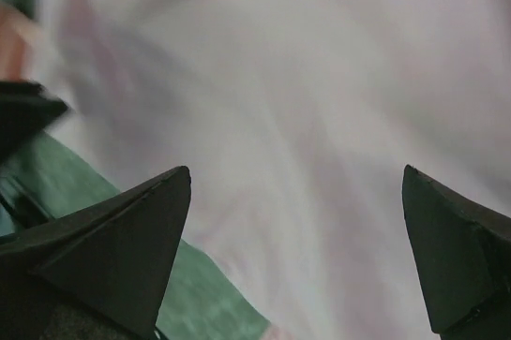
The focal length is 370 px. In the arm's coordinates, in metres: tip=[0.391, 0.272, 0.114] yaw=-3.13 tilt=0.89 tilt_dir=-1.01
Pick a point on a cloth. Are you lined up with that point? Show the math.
Cloth: pixel (294, 54)
Going straight down, the gripper lands at: (380, 141)
Gap right in the picture ≈ -0.061 m
Gap up in the picture ≈ 0.053 m
Picture right, in the arm's axes = (cos(yaw), sin(yaw)) = (cos(-3.13), sin(-3.13)) = (-1.000, -0.012)
Picture up, in the arm's axes = (-sin(yaw), cos(yaw)) = (0.012, -1.000)
Move = gap right * picture right + gap up * picture up = -0.061 * (-1.000, -0.012) + 0.053 * (0.012, -1.000) = (0.062, -0.052) m
Goal = tip + move = (0.391, 0.272) + (0.062, -0.052) = (0.453, 0.220) m
Distance to move = sqrt(0.062^2 + (-0.052)^2) = 0.081 m
Lined up (within 0.02 m)? 0.081 >= 0.02, so no
